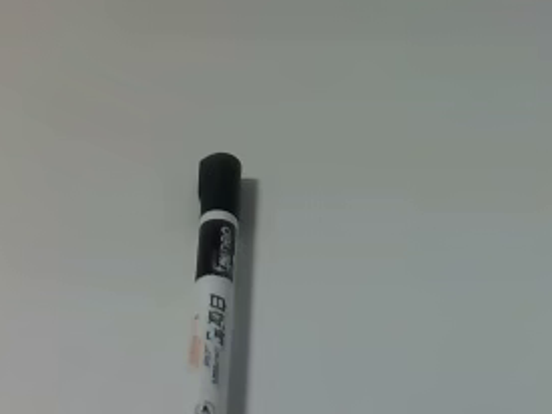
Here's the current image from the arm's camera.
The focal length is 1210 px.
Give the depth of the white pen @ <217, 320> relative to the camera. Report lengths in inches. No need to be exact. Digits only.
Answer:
17
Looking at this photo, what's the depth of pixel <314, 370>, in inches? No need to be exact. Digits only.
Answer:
17
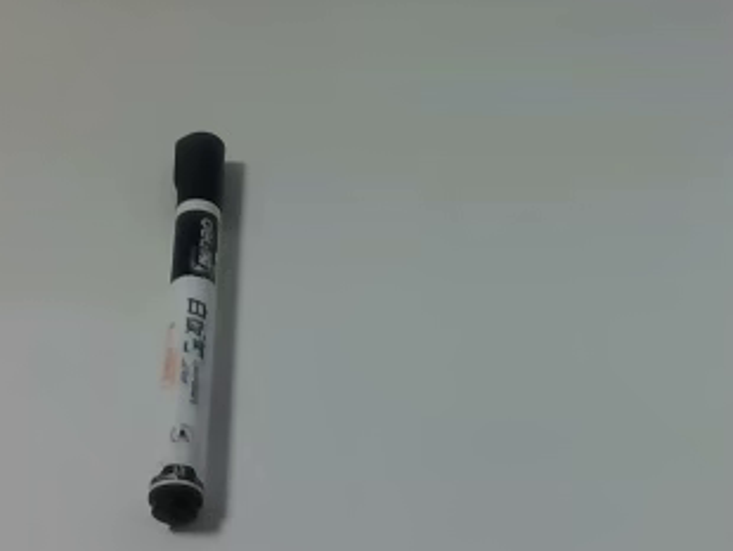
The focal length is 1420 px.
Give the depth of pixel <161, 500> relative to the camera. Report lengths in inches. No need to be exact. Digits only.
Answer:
16
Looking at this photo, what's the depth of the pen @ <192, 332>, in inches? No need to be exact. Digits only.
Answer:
17
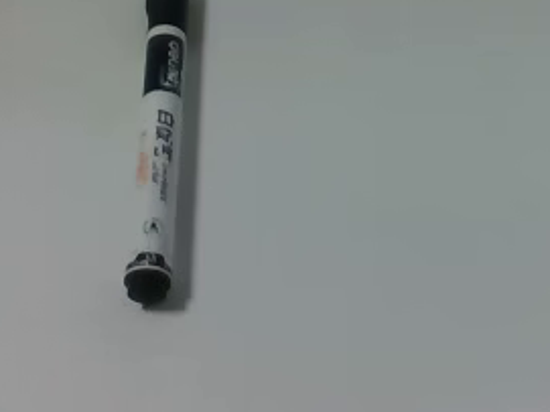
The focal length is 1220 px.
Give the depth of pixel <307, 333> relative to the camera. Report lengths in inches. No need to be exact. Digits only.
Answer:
16
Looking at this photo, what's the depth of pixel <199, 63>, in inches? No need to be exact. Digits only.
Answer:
19
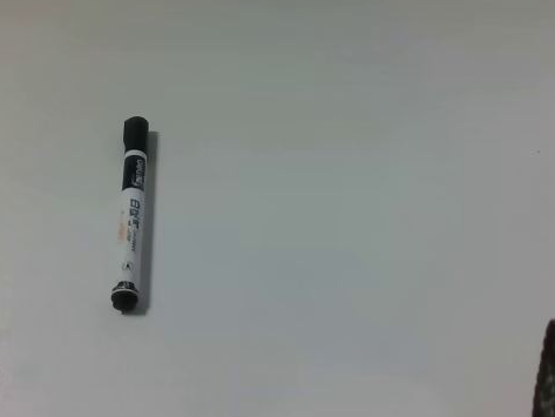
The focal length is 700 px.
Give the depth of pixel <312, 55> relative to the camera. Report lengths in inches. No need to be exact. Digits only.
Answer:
22
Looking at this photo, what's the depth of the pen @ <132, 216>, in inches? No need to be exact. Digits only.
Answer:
17
